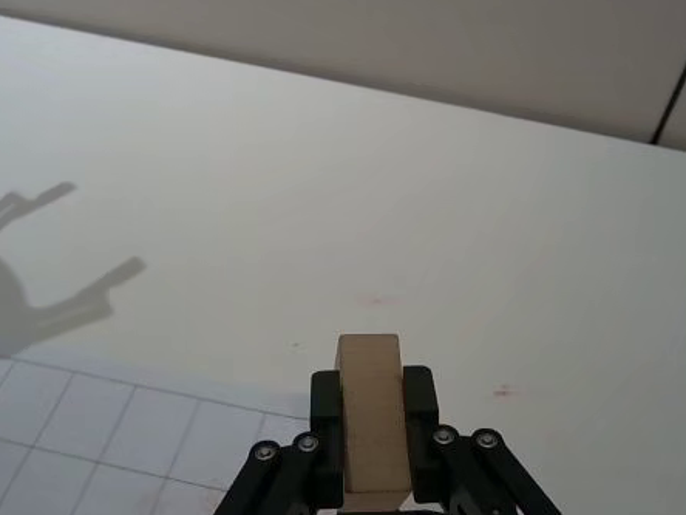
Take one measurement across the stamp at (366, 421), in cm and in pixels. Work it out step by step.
Physical size ~ 1.6 cm
Opposite edges: (343, 423), (403, 420)
Size in pixels = sqrt((403 - 343)**2 + (423 - 420)**2) = 60 px
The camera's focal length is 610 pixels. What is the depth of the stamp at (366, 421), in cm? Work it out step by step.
Depth = focal length * physical size / size in pixels = 610 * 1.6 / 60 = 16.3 cm
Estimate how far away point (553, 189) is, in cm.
37.6
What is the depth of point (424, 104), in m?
0.42
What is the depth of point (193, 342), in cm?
30.9
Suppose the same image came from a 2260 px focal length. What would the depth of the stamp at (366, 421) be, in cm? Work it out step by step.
Depth = focal length * physical size / size in pixels = 2260 * 1.6 / 60 = 60.3 cm
